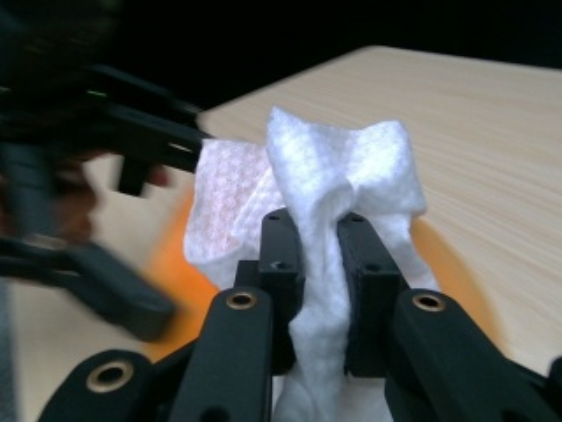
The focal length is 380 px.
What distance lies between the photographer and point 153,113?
0.643 ft

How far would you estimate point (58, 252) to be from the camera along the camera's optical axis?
118mm

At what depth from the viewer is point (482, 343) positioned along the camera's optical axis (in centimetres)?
5.8

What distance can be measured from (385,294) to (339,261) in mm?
17

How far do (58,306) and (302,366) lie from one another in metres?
0.262

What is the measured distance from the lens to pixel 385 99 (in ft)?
1.542

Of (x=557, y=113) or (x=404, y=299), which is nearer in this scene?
(x=404, y=299)

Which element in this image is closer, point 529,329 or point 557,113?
point 529,329

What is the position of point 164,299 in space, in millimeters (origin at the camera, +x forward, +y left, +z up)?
(124, 38, -29)

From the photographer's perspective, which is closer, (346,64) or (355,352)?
(355,352)

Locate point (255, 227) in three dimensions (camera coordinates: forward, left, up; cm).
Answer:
(11.1, 0.7, -0.5)

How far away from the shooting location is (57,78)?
0.156 meters

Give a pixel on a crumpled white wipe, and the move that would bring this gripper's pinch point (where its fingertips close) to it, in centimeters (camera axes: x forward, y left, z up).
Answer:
(324,185), offset (-2.3, -0.3, 1.4)

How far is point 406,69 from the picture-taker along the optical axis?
1.763 ft

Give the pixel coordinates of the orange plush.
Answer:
(174, 264)

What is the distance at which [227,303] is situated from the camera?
6.9 centimetres

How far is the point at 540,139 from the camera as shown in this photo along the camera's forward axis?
34.3 cm

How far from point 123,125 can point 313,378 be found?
14.1 centimetres

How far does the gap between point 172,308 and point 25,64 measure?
10.7 centimetres
